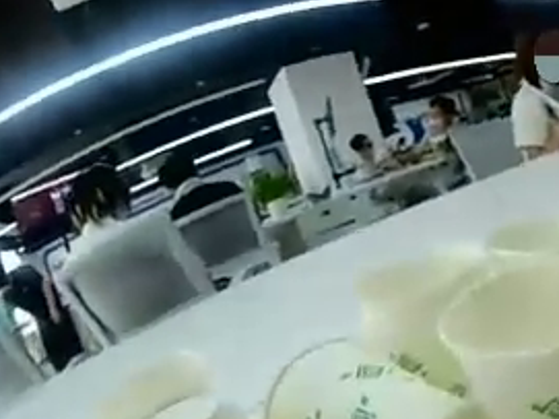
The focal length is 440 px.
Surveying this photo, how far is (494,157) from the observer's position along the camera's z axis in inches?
59.80

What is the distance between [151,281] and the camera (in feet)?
3.857

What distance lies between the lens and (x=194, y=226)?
1.904m

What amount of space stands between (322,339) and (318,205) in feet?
7.106

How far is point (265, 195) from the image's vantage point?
312.5 cm

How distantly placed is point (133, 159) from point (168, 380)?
18.512ft

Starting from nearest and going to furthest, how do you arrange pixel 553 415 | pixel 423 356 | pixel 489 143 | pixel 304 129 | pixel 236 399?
1. pixel 553 415
2. pixel 423 356
3. pixel 236 399
4. pixel 489 143
5. pixel 304 129

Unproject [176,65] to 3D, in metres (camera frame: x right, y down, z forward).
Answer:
(-1.116, -1.457, 4.221)

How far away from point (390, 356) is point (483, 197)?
688 mm

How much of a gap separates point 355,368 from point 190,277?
1.098 m

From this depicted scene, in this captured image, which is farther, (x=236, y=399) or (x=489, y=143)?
(x=489, y=143)

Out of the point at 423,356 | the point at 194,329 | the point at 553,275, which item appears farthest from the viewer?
the point at 194,329

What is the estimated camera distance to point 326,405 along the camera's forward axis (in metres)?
0.151

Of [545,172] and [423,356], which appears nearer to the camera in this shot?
[423,356]

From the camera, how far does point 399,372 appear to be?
0.499 ft

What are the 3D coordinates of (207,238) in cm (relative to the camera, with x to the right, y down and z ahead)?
(-32.4, 11.8, 193.2)

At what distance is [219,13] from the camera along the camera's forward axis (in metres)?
3.482

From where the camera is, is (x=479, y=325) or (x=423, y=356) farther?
(x=423, y=356)

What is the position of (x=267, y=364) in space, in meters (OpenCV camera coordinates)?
(-0.016, 0.141, 0.391)

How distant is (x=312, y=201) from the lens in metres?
2.671

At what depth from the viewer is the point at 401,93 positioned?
14.898 feet

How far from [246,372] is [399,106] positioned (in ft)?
14.951

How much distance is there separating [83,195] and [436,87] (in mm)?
4091
